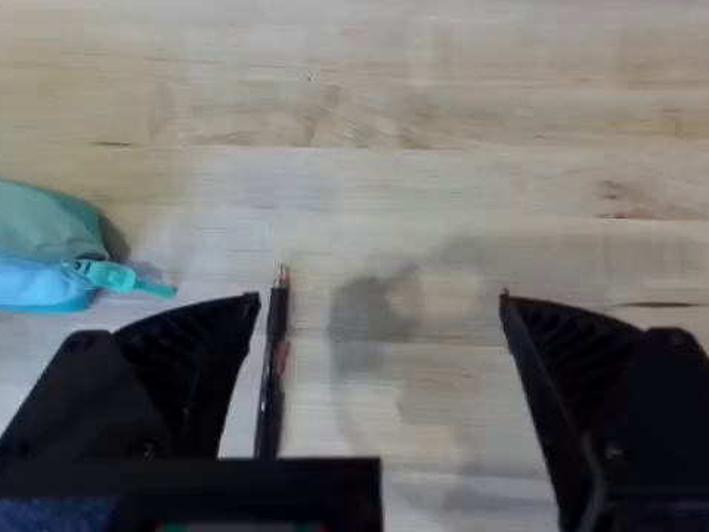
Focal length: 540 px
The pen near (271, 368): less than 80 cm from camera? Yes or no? yes
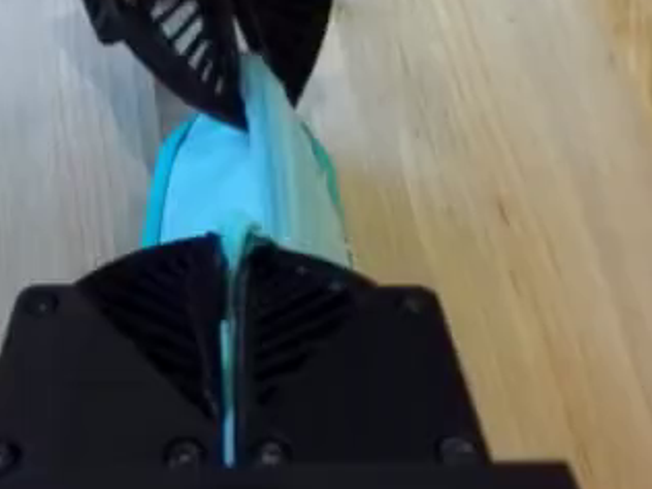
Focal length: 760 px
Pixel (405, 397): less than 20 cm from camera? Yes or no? yes
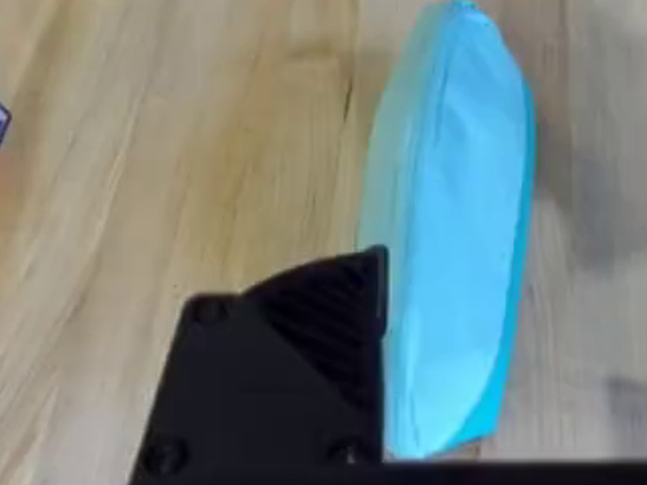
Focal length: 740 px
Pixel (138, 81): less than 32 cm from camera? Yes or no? no
